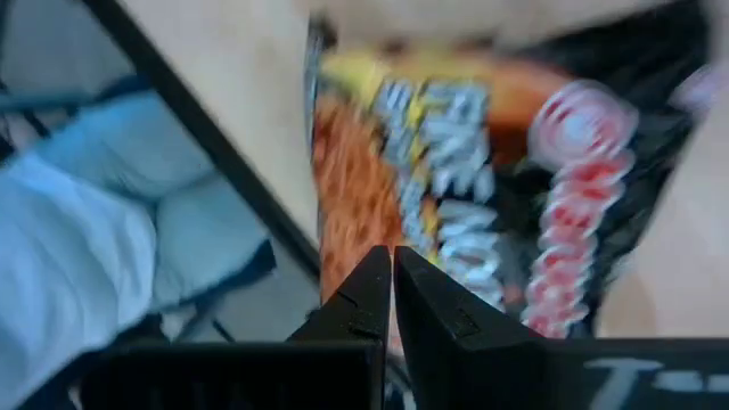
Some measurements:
The z-distance from the camera to the packet at 478,195 is 0.115 m.
The z-distance from the camera to pixel 464,224 is 0.120 m.
The z-distance from the camera to pixel 518,25 is 0.118 m.
The z-distance from the camera to pixel 271,120 is 0.172 m.
The z-distance from the camera to pixel 550,84 is 0.098 m.
The z-distance from the camera to pixel 156,31 is 0.175 m.
